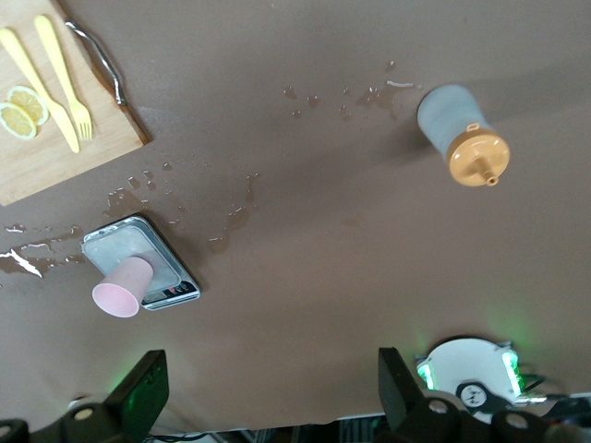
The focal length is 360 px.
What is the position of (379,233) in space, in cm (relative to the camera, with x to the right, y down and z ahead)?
(13.4, 1.7, 59.0)

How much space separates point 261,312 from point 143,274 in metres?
0.246

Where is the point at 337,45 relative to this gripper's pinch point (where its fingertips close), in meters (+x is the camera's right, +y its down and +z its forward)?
(0.061, -0.281, 0.278)

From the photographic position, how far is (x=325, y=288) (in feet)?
2.217

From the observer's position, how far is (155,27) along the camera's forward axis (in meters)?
0.458

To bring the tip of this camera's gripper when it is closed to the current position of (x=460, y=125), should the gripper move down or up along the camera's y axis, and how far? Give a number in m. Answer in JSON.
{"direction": "up", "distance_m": 0.157}

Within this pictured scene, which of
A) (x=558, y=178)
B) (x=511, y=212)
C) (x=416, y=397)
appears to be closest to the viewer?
(x=416, y=397)

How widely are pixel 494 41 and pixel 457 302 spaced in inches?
17.06

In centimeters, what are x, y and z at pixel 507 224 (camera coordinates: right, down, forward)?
(32.5, 0.3, 55.0)

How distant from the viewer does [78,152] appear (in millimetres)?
556

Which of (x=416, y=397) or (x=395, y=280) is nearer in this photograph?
(x=416, y=397)

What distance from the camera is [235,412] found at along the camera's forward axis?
0.976 metres

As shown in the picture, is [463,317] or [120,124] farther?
[463,317]

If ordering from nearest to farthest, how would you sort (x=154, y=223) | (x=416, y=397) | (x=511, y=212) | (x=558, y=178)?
(x=416, y=397), (x=558, y=178), (x=511, y=212), (x=154, y=223)

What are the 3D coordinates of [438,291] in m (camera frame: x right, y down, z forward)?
(0.254, 0.123, 0.643)

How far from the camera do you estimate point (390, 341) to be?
2.414 feet

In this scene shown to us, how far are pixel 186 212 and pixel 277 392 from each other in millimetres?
544

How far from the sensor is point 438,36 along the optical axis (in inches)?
16.66

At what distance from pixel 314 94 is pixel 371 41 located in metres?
0.095

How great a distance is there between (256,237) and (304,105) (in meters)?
0.247

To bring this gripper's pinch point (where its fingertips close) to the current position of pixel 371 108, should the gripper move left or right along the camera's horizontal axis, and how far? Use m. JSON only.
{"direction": "right", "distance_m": 0.110}

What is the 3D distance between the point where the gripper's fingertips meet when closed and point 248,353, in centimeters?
70.4

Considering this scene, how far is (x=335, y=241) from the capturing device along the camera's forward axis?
0.612 meters

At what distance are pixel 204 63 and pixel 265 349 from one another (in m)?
0.599

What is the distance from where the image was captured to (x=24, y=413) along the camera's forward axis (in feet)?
3.806

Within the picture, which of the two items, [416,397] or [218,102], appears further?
[218,102]

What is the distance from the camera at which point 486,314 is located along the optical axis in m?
0.659
